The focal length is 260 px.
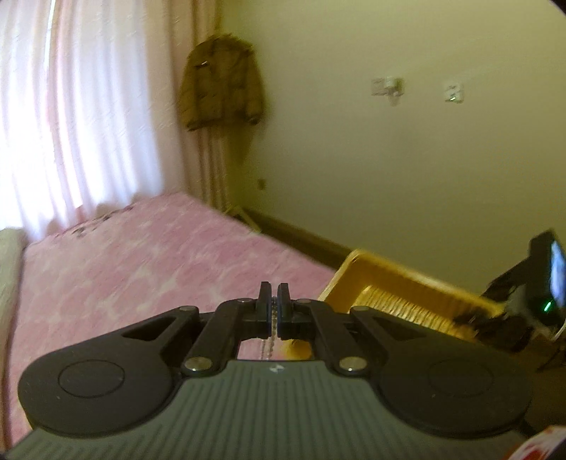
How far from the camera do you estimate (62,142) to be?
116.6 centimetres

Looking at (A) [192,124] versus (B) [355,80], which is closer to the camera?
(B) [355,80]

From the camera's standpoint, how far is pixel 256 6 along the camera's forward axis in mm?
1451

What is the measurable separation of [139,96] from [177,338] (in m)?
1.867

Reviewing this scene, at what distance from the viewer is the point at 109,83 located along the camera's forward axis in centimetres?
127.6

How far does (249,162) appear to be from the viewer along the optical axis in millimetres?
2128

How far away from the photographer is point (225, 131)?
6.216 feet

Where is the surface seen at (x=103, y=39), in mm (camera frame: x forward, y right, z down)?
(1119, -1133, -1208)

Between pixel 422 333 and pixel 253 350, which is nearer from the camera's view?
pixel 422 333

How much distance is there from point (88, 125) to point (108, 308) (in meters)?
1.365

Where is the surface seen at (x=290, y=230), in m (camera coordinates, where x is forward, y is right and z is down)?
(1.979, 0.112, 0.050)

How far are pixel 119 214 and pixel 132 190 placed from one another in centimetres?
65.2

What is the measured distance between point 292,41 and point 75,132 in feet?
4.853

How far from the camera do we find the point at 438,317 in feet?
1.087

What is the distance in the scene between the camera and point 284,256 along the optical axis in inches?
26.42

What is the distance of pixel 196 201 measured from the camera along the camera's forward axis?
111.1 centimetres

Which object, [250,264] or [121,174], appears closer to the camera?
[250,264]
